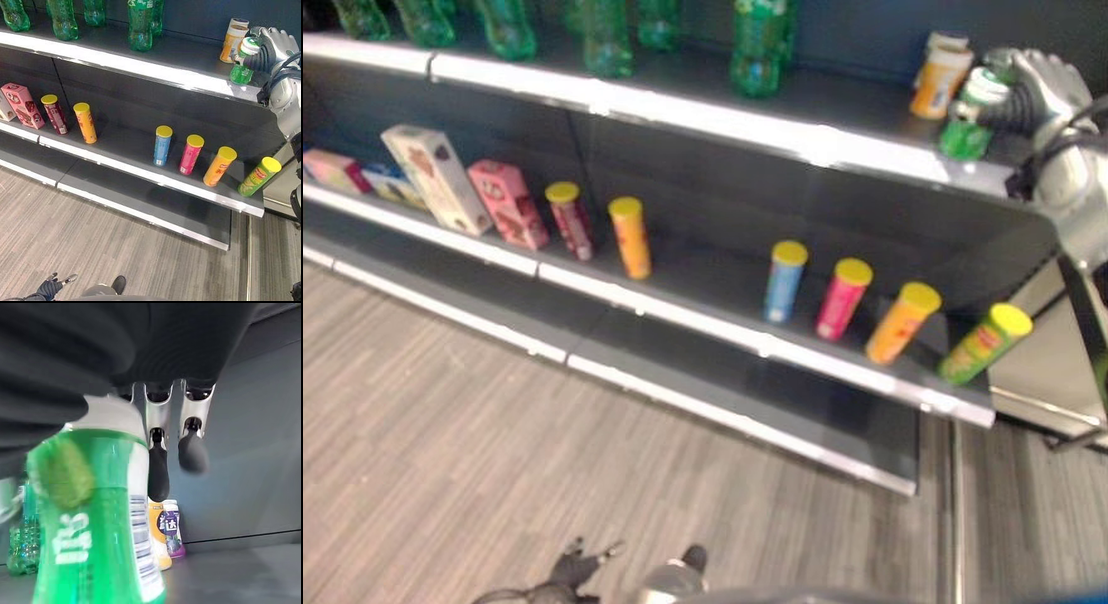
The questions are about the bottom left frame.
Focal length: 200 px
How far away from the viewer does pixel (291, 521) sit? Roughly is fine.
29 cm
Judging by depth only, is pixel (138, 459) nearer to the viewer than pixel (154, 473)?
Yes
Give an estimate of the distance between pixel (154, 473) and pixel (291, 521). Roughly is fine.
27 cm
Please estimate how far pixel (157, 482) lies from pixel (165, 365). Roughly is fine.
7 cm
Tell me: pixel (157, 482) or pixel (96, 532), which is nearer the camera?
Pixel (96, 532)
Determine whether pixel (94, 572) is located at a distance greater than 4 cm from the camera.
Yes
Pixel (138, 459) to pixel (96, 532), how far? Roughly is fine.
3 cm
